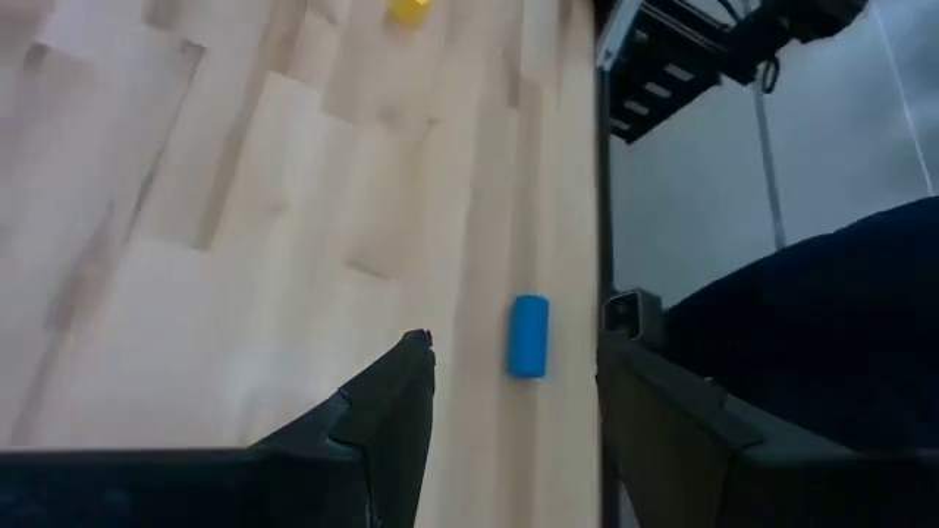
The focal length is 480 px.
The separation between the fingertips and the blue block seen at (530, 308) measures 0.268 m.
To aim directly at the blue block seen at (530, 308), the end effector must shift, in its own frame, down.
